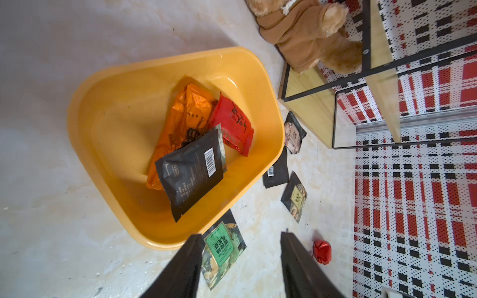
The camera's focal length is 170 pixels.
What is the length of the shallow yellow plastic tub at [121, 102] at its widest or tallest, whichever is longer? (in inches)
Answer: It's about 9.6 inches long.
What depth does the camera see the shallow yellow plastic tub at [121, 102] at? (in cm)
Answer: 18.5 centimetres from the camera.
